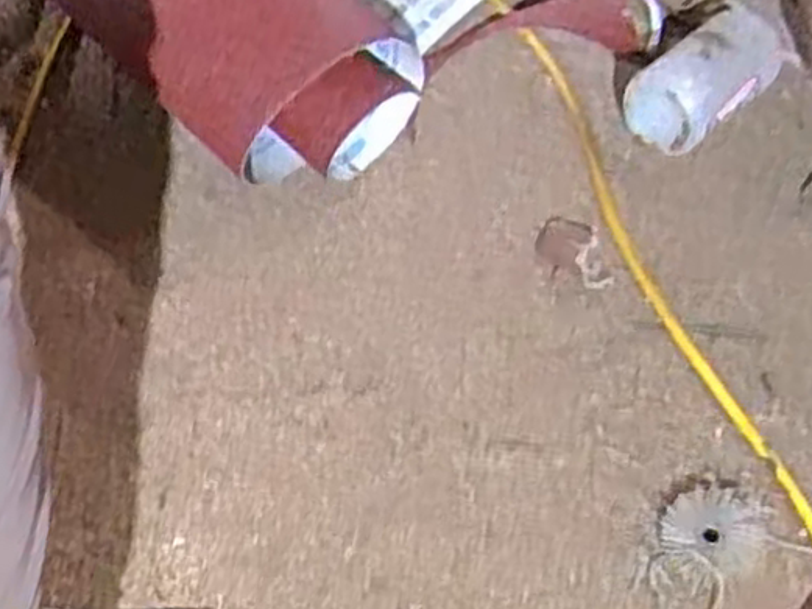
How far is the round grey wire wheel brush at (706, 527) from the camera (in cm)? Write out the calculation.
Edges: (656, 528), (770, 528)
True size across the view ≈ 5.7 cm
Size in the image = 770 - 656 = 114 px
Focal length ≈ 1050 px
Depth = focal length · true size / size in the image = 1050 · 5.7 / 114 = 52.5 cm
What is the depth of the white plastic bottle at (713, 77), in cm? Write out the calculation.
Edges: (626, 130), (764, 16)
True size across the view ≈ 10.7 cm
Size in the image = √((764 - 626)² + (130 - 16)²) = 179 px
Depth = focal length · true size / size in the image = 1050 · 10.7 / 179 = 62.8 cm
